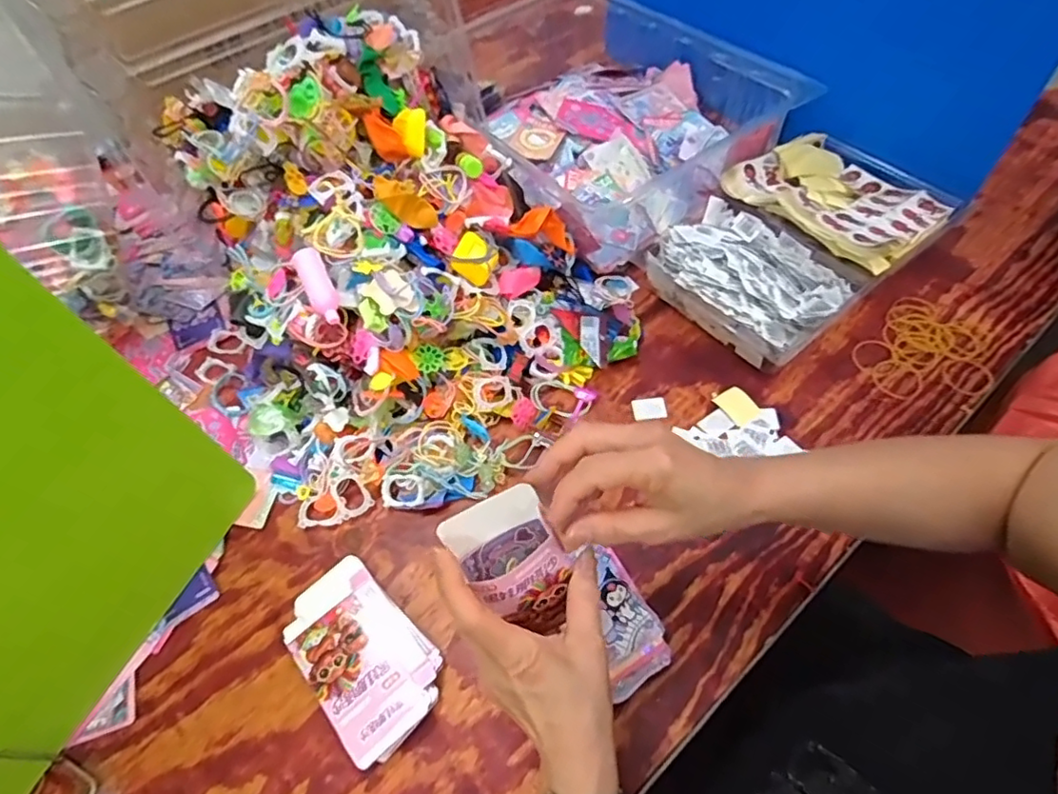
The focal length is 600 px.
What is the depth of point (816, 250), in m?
0.640
